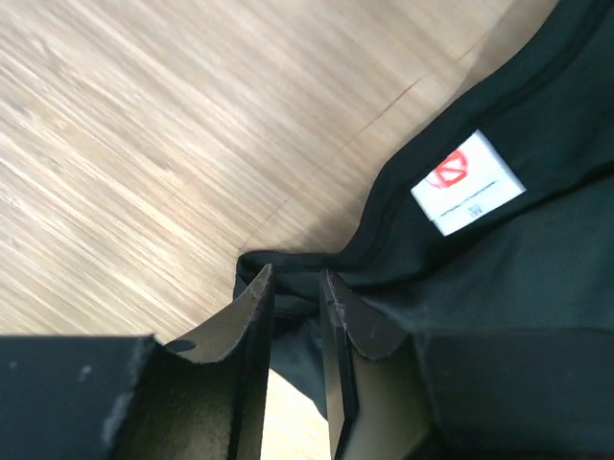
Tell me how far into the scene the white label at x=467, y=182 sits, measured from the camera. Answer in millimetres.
133 millimetres

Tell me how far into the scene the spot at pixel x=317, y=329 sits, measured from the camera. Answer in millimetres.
181 millimetres

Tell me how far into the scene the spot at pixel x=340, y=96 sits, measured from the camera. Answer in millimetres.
135 millimetres

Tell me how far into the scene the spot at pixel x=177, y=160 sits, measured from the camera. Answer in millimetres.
163 millimetres

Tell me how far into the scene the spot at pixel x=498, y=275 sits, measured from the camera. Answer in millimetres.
144 millimetres

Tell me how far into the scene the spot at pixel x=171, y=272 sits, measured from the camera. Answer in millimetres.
195 millimetres

